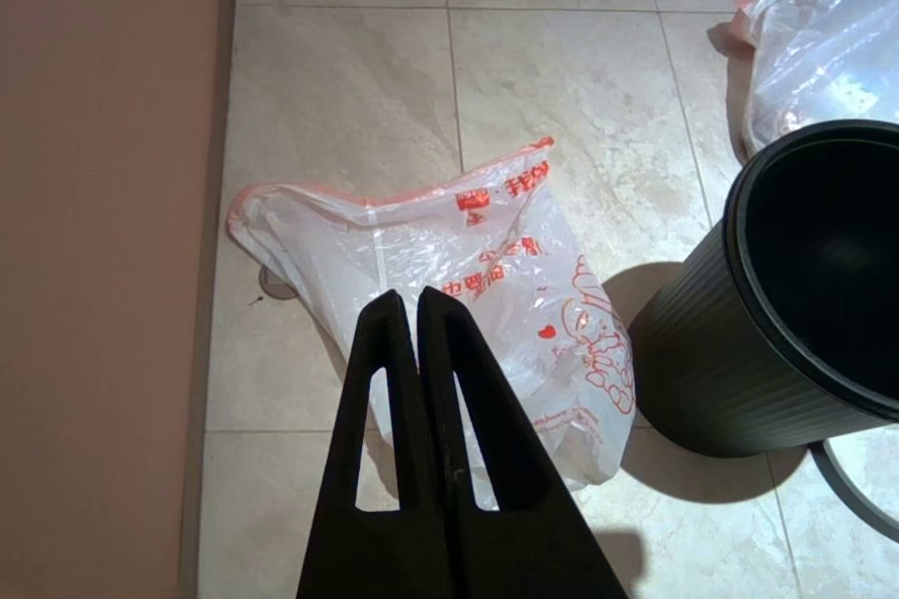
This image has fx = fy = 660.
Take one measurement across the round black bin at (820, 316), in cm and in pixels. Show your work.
Real span ≈ 25.0 cm
Edge pixels: (800, 130), (834, 436)
Span in the image = √((834 − 800)² + (436 − 130)²) = 308 px
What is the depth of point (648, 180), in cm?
86.4
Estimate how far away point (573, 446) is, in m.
0.522
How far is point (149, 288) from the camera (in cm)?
52.1
